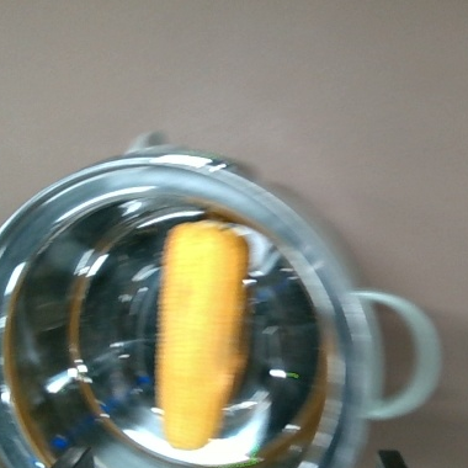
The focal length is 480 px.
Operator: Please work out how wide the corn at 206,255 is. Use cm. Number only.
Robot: 5.2
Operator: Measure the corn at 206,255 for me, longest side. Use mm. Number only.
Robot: 149
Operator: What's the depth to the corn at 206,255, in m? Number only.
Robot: 0.290
